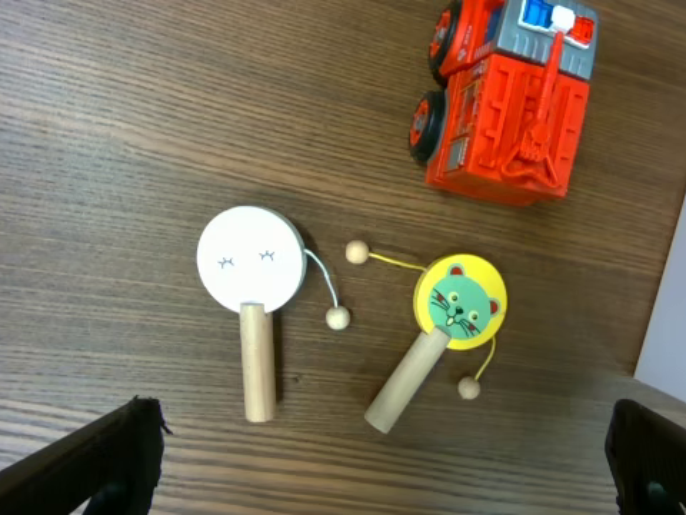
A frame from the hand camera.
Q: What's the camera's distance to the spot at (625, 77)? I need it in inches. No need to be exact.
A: about 10 in
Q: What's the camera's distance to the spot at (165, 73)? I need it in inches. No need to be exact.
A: about 9 in
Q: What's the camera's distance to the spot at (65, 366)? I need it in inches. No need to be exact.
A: about 9 in
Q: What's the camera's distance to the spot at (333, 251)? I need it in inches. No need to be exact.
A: about 9 in
